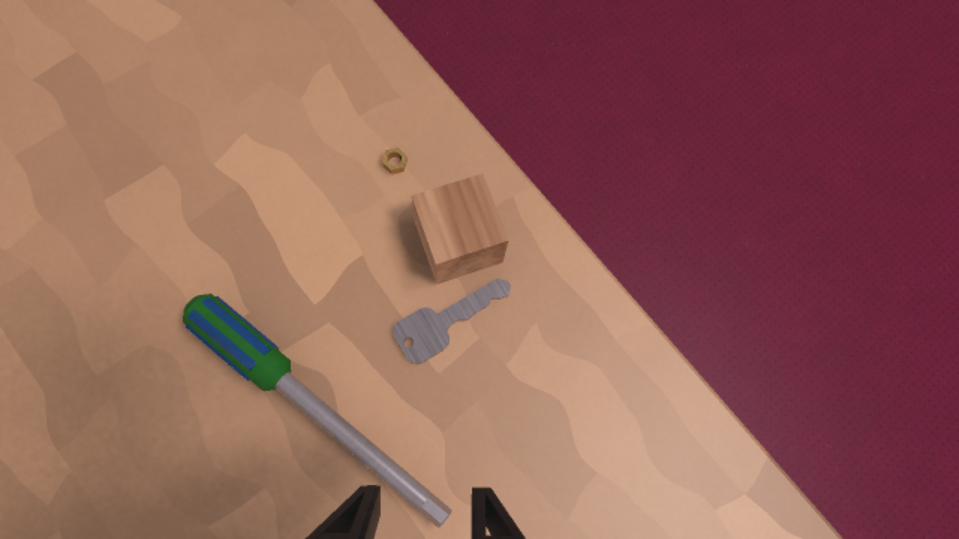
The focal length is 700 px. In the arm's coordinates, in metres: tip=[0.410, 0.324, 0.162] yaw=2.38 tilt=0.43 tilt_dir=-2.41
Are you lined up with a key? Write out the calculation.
Key: pixel (438, 325)
Going straight down, the gripper lands at: (434, 489)
Error right in the picture ≈ -0.001 m
Error up in the picture ≈ 0.063 m
Picture right, in the arm's axes = (cos(yaw), sin(yaw)) = (cos(2.38), sin(2.38)) = (-0.724, 0.690)
Picture up, in the arm's axes = (-sin(yaw), cos(yaw)) = (-0.690, -0.724)
Move = error right * picture right + error up * picture up = -0.001 * (-0.724, 0.690) + 0.063 * (-0.690, -0.724) = (-0.043, -0.046) m
Target = tip + move = (0.410, 0.324) + (-0.043, -0.046) = (0.367, 0.278) m
Distance to move = sqrt((-0.043)^2 + (-0.046)^2) = 0.063 m
Lined up (within 0.02 m)? 0.063 >= 0.02, so no
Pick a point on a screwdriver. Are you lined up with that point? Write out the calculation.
Screwdriver: pixel (276, 375)
Going straight down, the gripper lands at: (434, 489)
Error right in the picture ≈ -0.061 m
Error up in the picture ≈ 0.040 m
Picture right, in the arm's axes = (cos(yaw), sin(yaw)) = (cos(2.38), sin(2.38)) = (-0.724, 0.690)
Picture up, in the arm's axes = (-sin(yaw), cos(yaw)) = (-0.690, -0.724)
Move = error right * picture right + error up * picture up = -0.061 * (-0.724, 0.690) + 0.040 * (-0.690, -0.724) = (0.017, -0.071) m
Target = tip + move = (0.410, 0.324) + (0.017, -0.071) = (0.427, 0.253) m
Distance to move = sqrt(0.017^2 + (-0.071)^2) = 0.073 m
Lined up (within 0.02 m)? 0.073 >= 0.02, so no
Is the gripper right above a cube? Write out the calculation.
Cube: pixel (459, 228)
Going straight down, the gripper lands at: (434, 489)
Error right in the picture ≈ 0.007 m
Error up in the picture ≈ 0.096 m
Picture right, in the arm's axes = (cos(yaw), sin(yaw)) = (cos(2.38), sin(2.38)) = (-0.724, 0.690)
Picture up, in the arm's axes = (-sin(yaw), cos(yaw)) = (-0.690, -0.724)
Move = error right * picture right + error up * picture up = 0.007 * (-0.724, 0.690) + 0.096 * (-0.690, -0.724) = (-0.071, -0.065) m
Target = tip + move = (0.410, 0.324) + (-0.071, -0.065) = (0.339, 0.259) m
Distance to move = sqrt((-0.071)^2 + (-0.065)^2) = 0.096 m
Lined up (within 0.02 m)? 0.096 >= 0.02, so no
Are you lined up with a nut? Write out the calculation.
Nut: pixel (394, 166)
Going straight down, the gripper lands at: (434, 489)
Error right in the picture ≈ -0.022 m
Error up in the picture ≈ 0.131 m
Picture right, in the arm's axes = (cos(yaw), sin(yaw)) = (cos(2.38), sin(2.38)) = (-0.724, 0.690)
Picture up, in the arm's axes = (-sin(yaw), cos(yaw)) = (-0.690, -0.724)
Move = error right * picture right + error up * picture up = -0.022 * (-0.724, 0.690) + 0.131 * (-0.690, -0.724) = (-0.074, -0.110) m
Target = tip + move = (0.410, 0.324) + (-0.074, -0.110) = (0.336, 0.214) m
Distance to move = sqrt((-0.074)^2 + (-0.110)^2) = 0.133 m
Lined up (within 0.02 m)? 0.133 >= 0.02, so no
